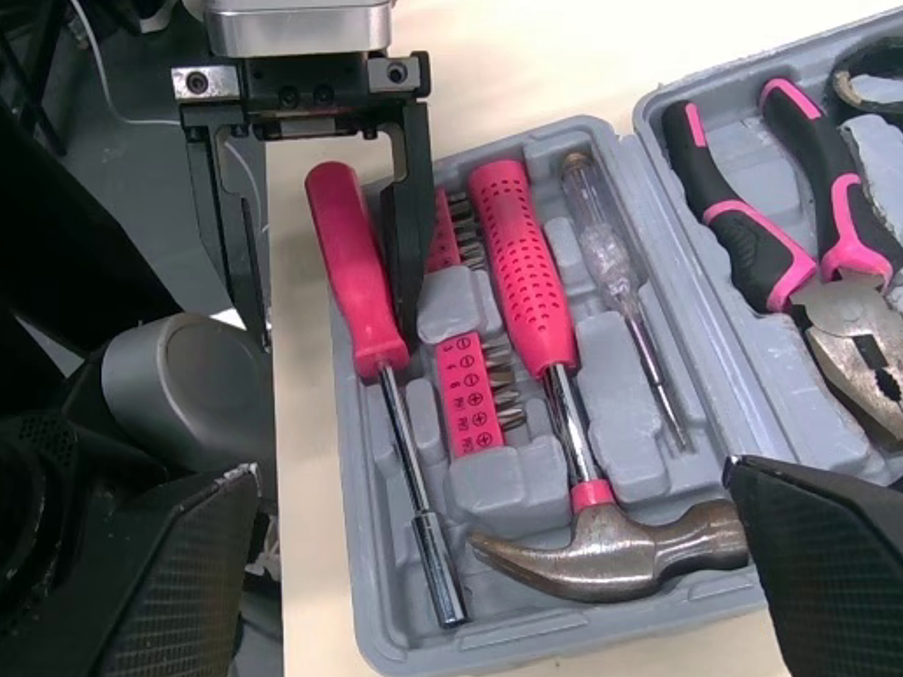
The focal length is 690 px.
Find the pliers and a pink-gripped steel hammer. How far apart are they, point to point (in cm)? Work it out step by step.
Pliers: pixel (865, 348), depth ≈ 19.4 cm
Pink-gripped steel hammer: pixel (616, 558), depth ≈ 18.6 cm
Offset in the image plane ≈ 9.3 cm
Depth offset = 19.4 - 18.6 = 0.8 cm
Straight-line distance = √(offset in the image plane² + depth offset²) = √(9.3² + 0.8²) = 9.3 cm
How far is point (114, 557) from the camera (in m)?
0.067
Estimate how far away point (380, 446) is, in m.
0.223
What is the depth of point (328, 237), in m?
0.246
